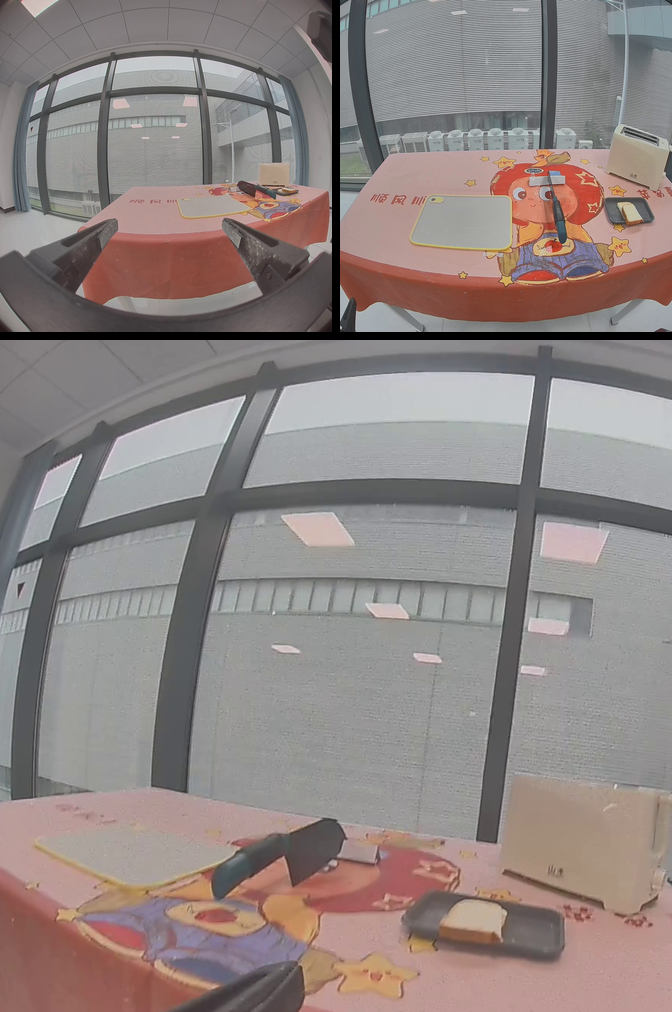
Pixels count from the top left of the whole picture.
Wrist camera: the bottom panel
> What distance is the bread located at x=475, y=921 from the camera at?
(A) 52.8 cm (B) 161.3 cm (C) 92.3 cm (D) 30.2 cm
(D)
> What's the distance to the spot at x=572, y=642 from the camera position?
(A) 221.2 cm (B) 137.2 cm
(B)
> At what distance from the camera does the spot at x=481, y=776 appear?
(A) 145.0 cm (B) 293.2 cm
(A)
> From the camera, how far is the spot at x=667, y=803?
(A) 77.7 cm (B) 25.2 cm (C) 36.7 cm (D) 53.4 cm
(C)
> Which of the spot at x=133, y=681 and the spot at x=659, y=969 is the camera farther from?
(A) the spot at x=133, y=681 (B) the spot at x=659, y=969
(A)
